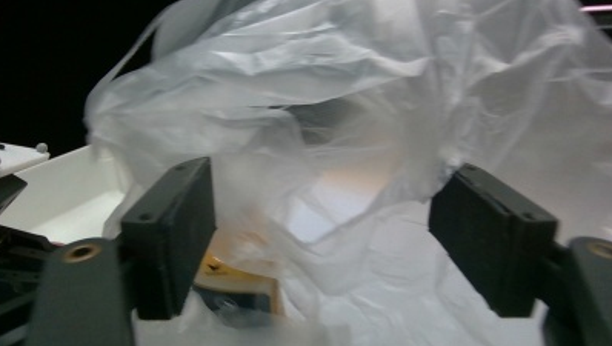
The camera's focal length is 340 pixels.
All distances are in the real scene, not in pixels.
### How far does point (0, 266) sit from point (123, 191)? A rough figure will do. Reply in plain English.
Close to 35 centimetres.

### How far does point (82, 163) sit from point (48, 223)? A rough figure will do. Reply in plain English.
Close to 9 centimetres.

### How far does point (71, 189) sit from point (88, 157)? A rough figure will do. Reply in plain English.
Close to 5 centimetres.

### Which is nearer in depth, point (33, 237) or point (123, 191)? Reply in plain English.
Point (33, 237) is nearer the lens.

### what is distance of point (88, 157) to the camera
A rough figure will do. Reply in plain English.
Roughly 48 centimetres.

